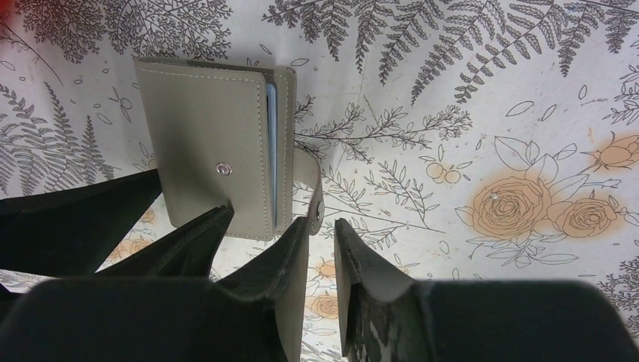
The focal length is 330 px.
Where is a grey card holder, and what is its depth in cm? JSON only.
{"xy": [203, 96], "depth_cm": 15.6}
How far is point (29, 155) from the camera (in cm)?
22.1
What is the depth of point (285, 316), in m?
0.077
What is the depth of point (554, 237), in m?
0.186
